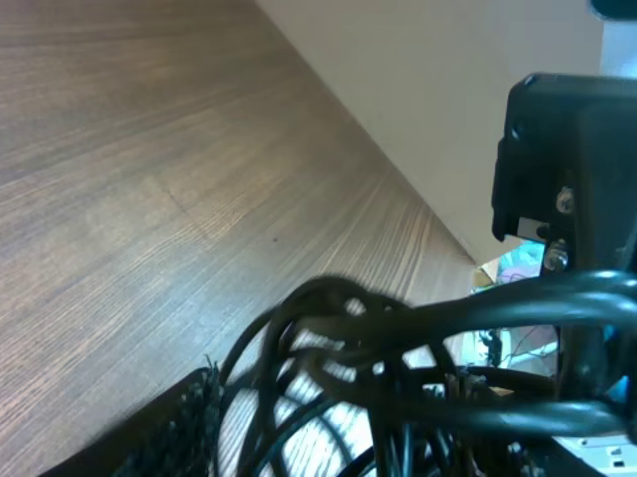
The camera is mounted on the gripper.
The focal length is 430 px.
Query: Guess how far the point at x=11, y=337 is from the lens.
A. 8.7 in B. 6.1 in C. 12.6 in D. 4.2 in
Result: C.
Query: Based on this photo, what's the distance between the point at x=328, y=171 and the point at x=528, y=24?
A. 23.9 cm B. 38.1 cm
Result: B.
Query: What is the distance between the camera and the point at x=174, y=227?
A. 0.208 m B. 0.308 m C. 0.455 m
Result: C.
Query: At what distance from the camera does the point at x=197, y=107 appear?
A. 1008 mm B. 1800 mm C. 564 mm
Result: C.
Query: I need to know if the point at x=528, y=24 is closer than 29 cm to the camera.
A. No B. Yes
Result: A.
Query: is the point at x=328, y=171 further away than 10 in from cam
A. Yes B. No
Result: A.
